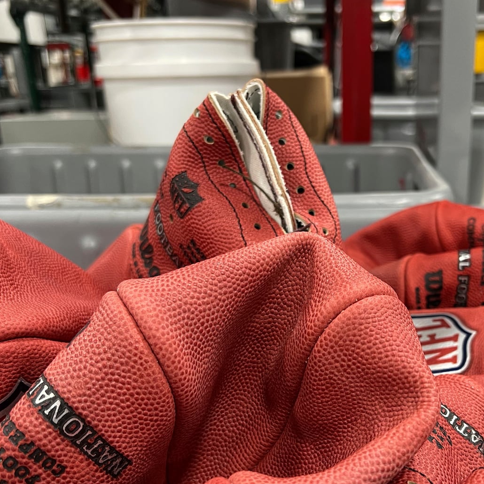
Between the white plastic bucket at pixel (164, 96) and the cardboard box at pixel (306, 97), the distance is 36.9 centimeters.
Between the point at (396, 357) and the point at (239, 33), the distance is 80.3 centimeters.
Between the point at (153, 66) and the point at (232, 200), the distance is 55.3 centimeters.
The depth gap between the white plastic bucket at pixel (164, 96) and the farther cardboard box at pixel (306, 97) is 28.1 centimeters.
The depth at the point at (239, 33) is 113.7 centimeters.
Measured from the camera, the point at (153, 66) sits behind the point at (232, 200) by 44.4 centimeters.
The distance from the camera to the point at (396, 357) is 52.3 centimeters.
